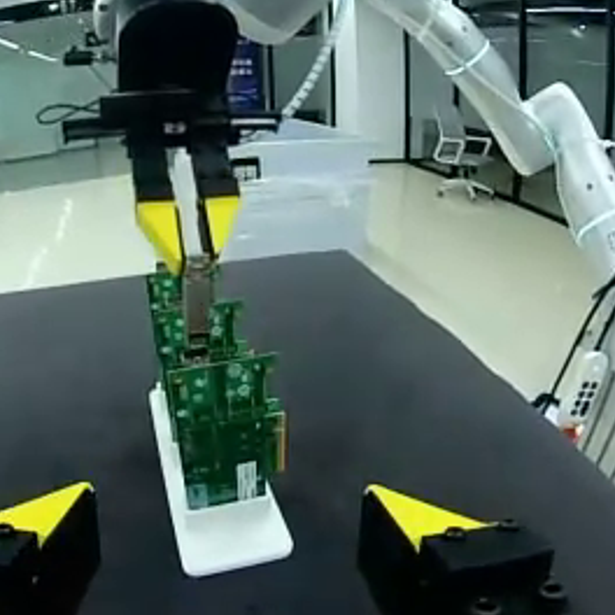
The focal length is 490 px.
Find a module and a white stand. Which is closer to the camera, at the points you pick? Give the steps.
Module: at (224, 413), depth ~ 29.0 cm
White stand: at (245, 534), depth ~ 33.0 cm
Compare the depths: 29.0 < 33.0
Closer: module
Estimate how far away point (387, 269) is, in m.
3.005
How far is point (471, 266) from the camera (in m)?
3.041
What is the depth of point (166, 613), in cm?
27.7
